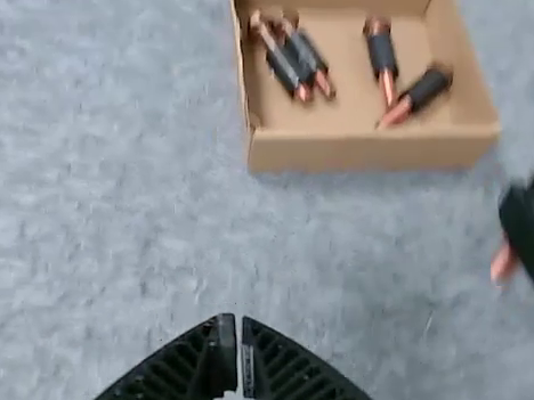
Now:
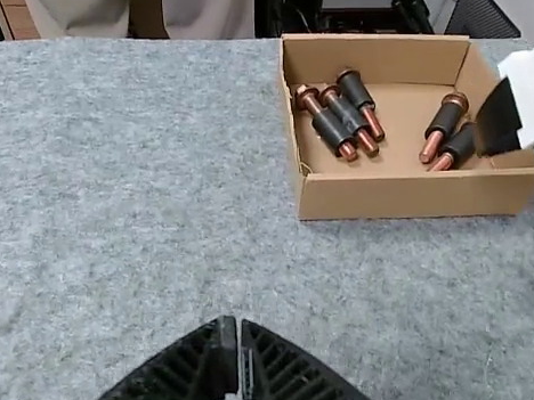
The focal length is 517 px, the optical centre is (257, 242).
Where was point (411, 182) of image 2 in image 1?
[362, 137]
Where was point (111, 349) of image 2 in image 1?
[47, 318]
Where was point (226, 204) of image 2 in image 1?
[169, 154]
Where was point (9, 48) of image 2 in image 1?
out of view
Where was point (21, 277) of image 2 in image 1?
out of view
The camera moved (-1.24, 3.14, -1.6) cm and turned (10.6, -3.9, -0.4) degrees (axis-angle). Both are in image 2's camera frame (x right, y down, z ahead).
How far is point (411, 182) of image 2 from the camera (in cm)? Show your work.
In image 1: (362, 137)
Lens distortion: small
Corrected for the turn = (362, 137) rotated by (-10.6, 3.9, 0.4) degrees = (397, 234)
Parallax in y = 234 - 182 = 52 px
Pixels from centre = 234 - 242 = -8 px
Depth = (focal length × move down - pixels from centre × move ahead) / parallax = (517 × 3.14 - (-8) × (-1.6)) / 52 = (1623.38 - 12.8) / 52 = 1610.58 / 52 = 31.0 cm
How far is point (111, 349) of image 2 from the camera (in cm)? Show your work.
In image 1: (47, 318)
Lens distortion: small
Corrected for the turn = (47, 318) rotated by (-10.6, 3.9, 0.4) degrees = (78, 415)
Parallax in y = 415 - 349 = 66 px
Pixels from centre = 415 - 242 = 173 px
Depth = (focal length × move down - pixels from centre × move ahead) / parallax = (517 × 3.14 - 173 × (-1.6)) / 66 = (1623.38 - (-276.8)) / 66 = 1900.18 / 66 = 28.8 cm
